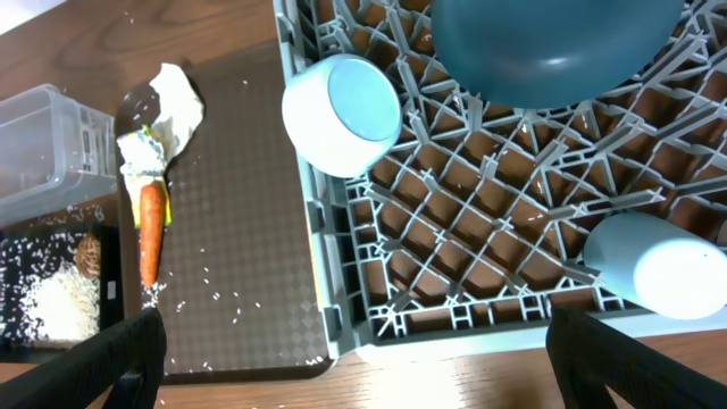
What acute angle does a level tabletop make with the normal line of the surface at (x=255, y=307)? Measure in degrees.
90
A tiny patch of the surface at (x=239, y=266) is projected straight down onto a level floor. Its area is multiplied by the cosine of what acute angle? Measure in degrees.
1
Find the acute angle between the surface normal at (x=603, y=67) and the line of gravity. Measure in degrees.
53
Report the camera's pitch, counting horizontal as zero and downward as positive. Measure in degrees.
73
